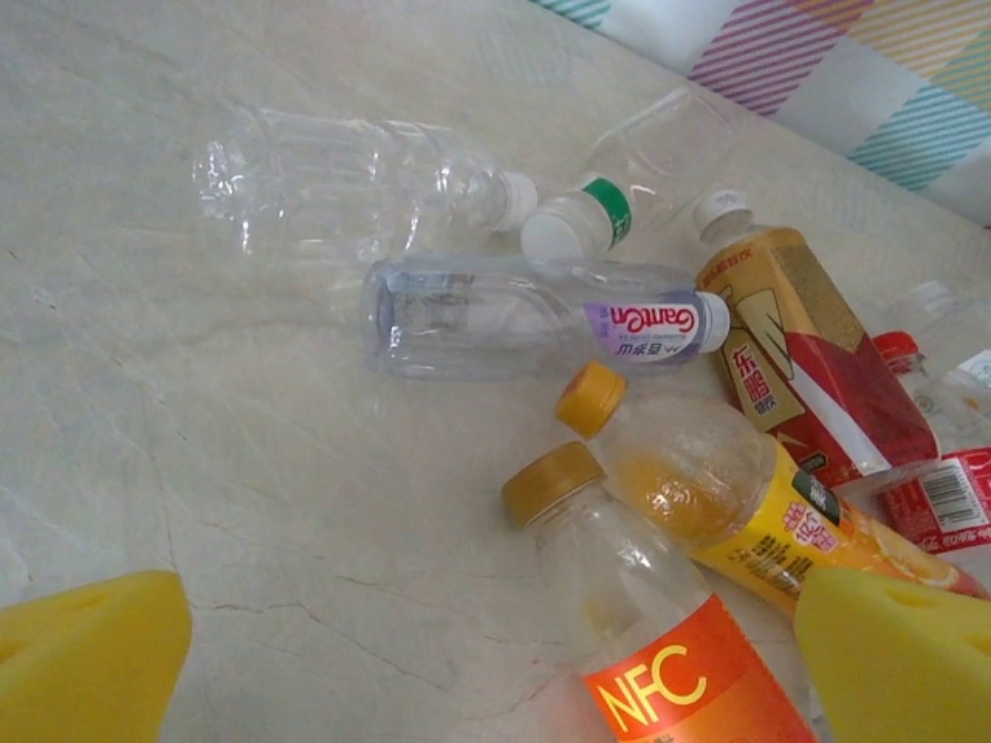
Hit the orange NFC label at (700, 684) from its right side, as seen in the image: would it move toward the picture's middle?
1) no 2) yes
2)
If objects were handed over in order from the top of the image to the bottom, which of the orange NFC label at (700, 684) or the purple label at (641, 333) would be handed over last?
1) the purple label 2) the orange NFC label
2)
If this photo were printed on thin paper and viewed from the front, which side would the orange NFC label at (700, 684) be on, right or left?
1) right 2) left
1)
